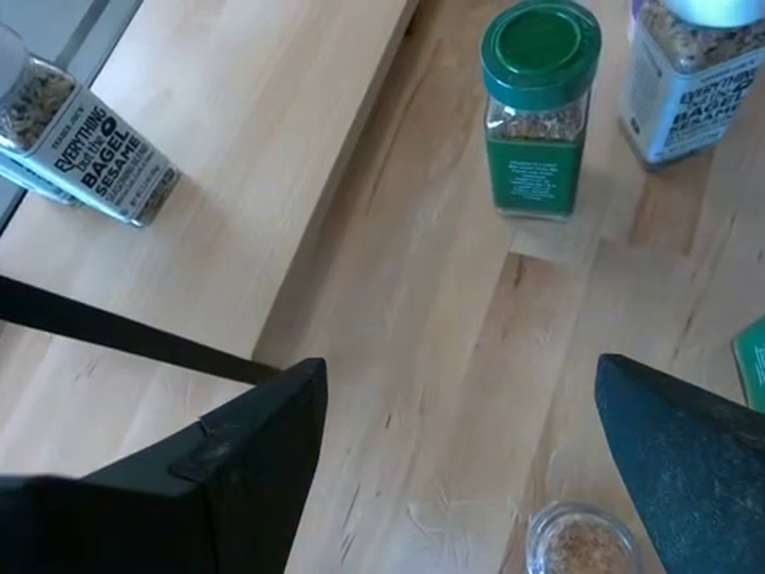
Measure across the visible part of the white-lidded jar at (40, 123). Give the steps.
Physical size ≈ 4.4 cm
Opposite edges: (16, 160), (72, 77)
Size in the image = sqrt((72 - 16)^2 + (160 - 77)^2) = 100 px
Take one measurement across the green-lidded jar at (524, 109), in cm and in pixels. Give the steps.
Physical size ≈ 3.9 cm
Opposite edges: (486, 109), (587, 109)
Size in the image = 587 - 486 = 101 px
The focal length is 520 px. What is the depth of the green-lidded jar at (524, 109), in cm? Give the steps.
Depth = focal length * physical size / size in the image = 520 * 3.9 / 101 = 20.1 cm
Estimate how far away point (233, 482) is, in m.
0.07
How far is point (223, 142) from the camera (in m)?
0.29
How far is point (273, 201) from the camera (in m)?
0.27
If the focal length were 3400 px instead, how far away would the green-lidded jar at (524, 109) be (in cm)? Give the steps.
Depth = focal length * physical size / size in the image = 3400 * 3.9 / 101 = 131.3 cm
